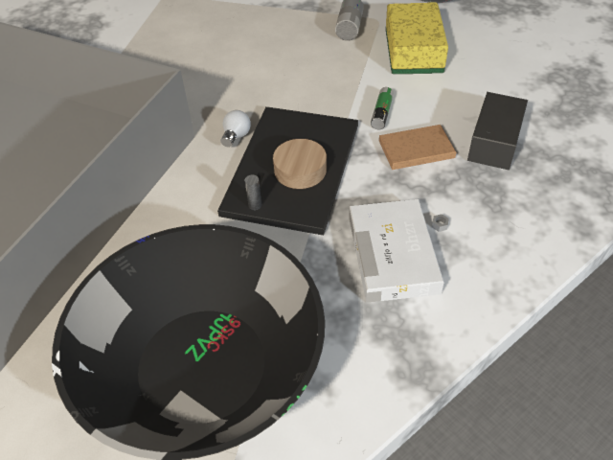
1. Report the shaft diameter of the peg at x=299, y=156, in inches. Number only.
2
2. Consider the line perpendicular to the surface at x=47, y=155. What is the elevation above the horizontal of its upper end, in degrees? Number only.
90
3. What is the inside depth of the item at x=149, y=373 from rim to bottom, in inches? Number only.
2
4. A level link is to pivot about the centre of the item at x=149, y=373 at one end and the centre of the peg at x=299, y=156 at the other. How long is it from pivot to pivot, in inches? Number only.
8
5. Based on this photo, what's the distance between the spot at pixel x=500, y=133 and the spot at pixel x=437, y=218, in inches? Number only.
4
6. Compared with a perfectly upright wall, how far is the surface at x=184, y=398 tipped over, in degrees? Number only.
90
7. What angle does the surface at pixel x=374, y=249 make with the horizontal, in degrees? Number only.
0
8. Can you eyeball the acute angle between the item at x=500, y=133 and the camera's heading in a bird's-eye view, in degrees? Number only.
23
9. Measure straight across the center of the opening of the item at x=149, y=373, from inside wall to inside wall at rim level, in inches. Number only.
7
